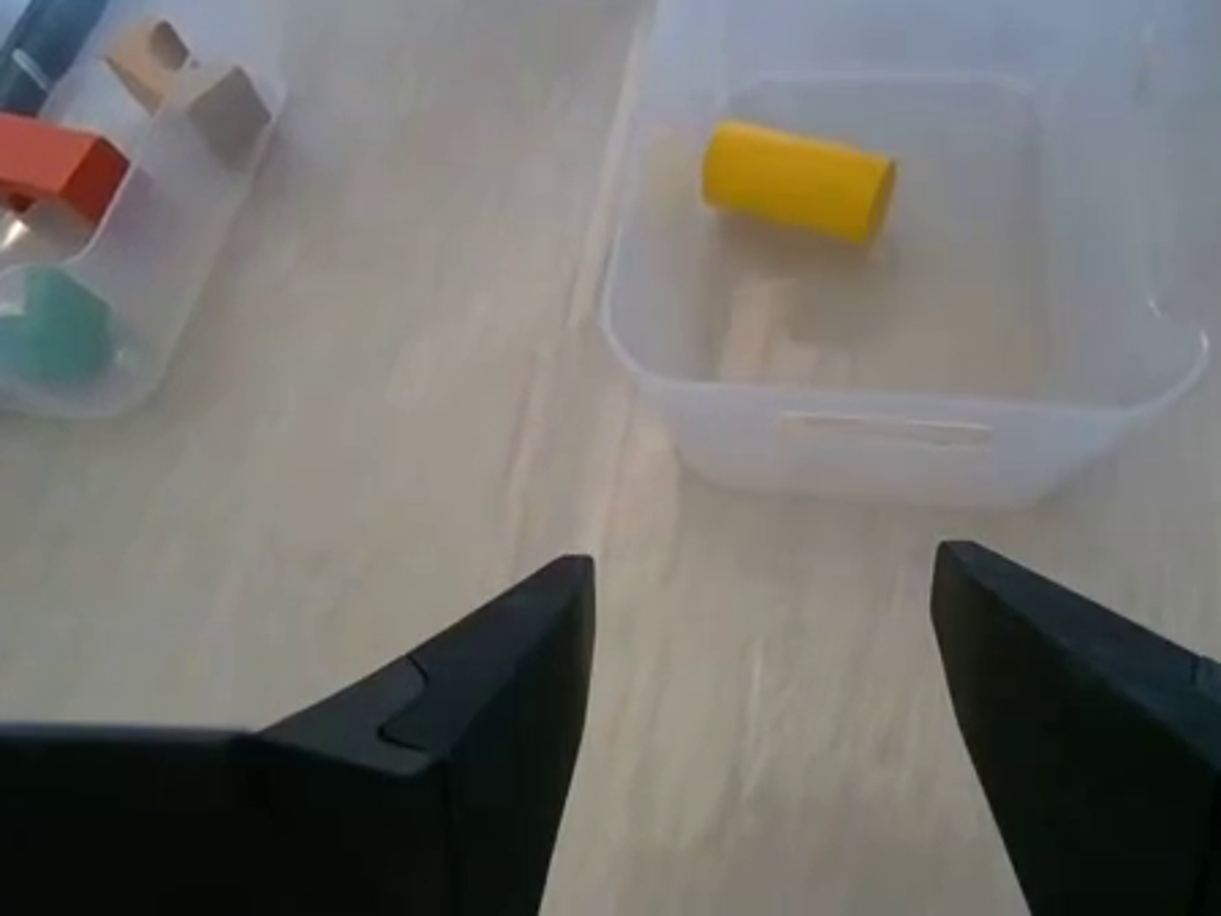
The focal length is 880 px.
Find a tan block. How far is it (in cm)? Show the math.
Location: (150, 55)
Edge pixels: (125, 86), (178, 33)
Size in pixels = √((178 − 125)² + (86 − 33)²) = 75 px
Actual size ≈ 3.2 cm
Depth = focal length × actual size ÷ size in pixels = 880 × 3.2 ÷ 75 = 37.5 cm
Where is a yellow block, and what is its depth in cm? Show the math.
Location: (811, 183)
Edge pixels: (705, 157), (887, 202)
Size in pixels = √((887 − 705)² + (202 − 157)²) = 187 px
Actual size ≈ 6.3 cm
Depth = focal length × actual size ÷ size in pixels = 880 × 6.3 ÷ 187 = 29.6 cm
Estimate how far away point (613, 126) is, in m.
0.352
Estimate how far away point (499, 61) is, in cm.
37.7
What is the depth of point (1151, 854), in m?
0.065
